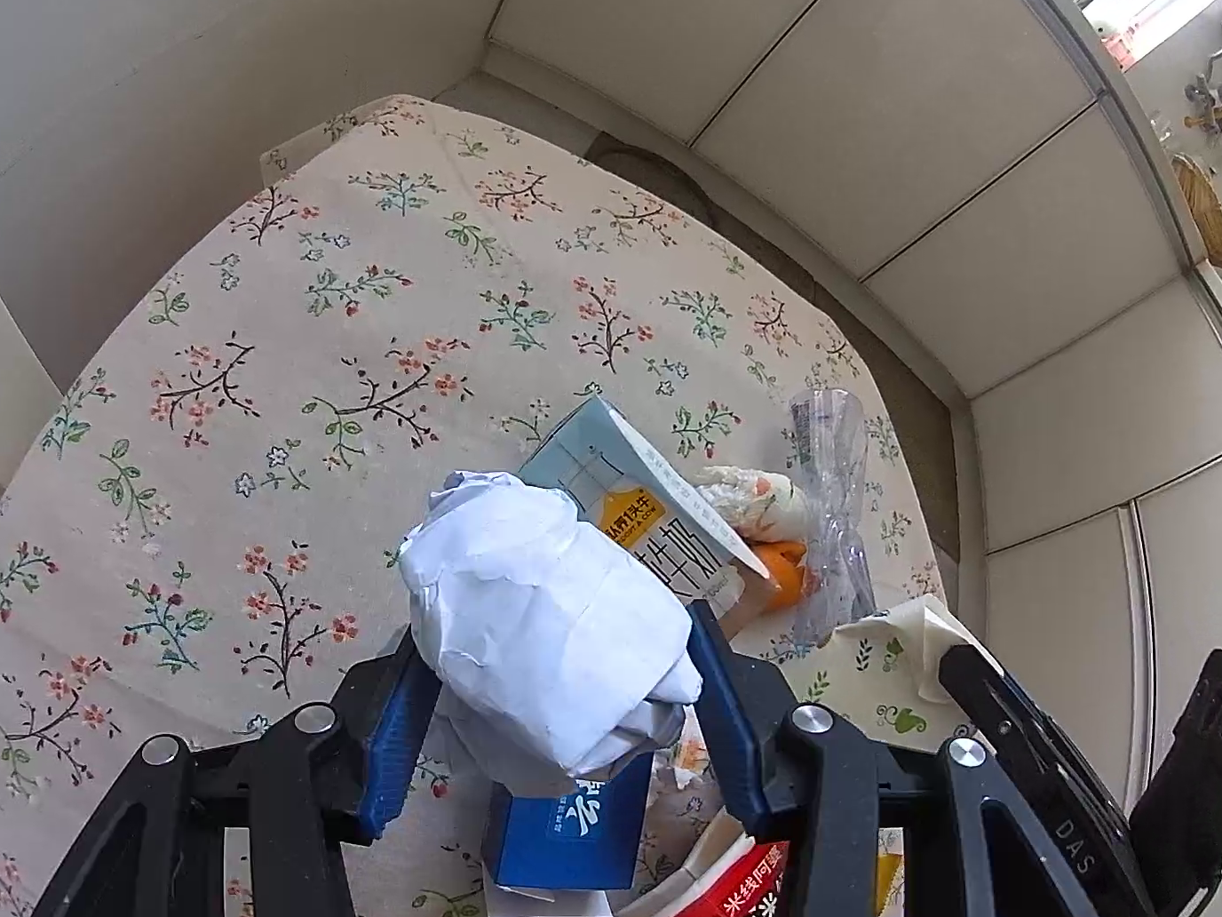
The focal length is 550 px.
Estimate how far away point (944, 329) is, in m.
0.866
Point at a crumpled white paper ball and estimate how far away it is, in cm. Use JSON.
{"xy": [551, 620], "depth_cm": 9.0}
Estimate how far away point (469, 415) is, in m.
0.250
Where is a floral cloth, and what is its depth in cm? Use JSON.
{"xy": [257, 432], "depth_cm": 20.7}
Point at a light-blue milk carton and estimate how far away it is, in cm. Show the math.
Pixel: (639, 505)
Opposite edges: (555, 429), (732, 607)
Size in pixels = √((732 - 555)² + (607 - 429)²) = 251 px
Physical size ≈ 10.9 cm
Distance from the camera = focal length × physical size / size in pixels = 550 × 10.9 / 251 = 23.9 cm
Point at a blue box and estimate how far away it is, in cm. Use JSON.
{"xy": [567, 832], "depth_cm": 16.8}
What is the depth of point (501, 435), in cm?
25.4
